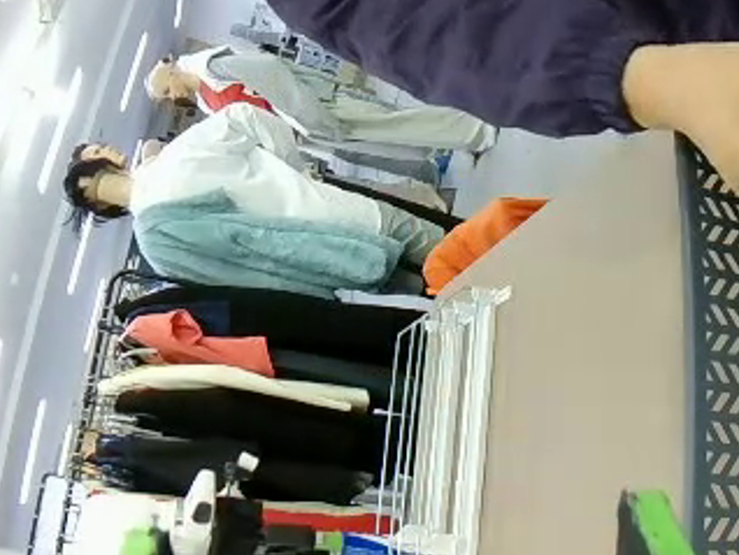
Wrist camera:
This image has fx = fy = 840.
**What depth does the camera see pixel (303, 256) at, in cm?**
191.5cm

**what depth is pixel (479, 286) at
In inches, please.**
47.9in

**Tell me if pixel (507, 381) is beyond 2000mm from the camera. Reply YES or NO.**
NO

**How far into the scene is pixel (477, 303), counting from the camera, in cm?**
118.3cm

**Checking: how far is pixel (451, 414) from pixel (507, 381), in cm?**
18.3cm

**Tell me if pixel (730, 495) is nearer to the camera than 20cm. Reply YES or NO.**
NO

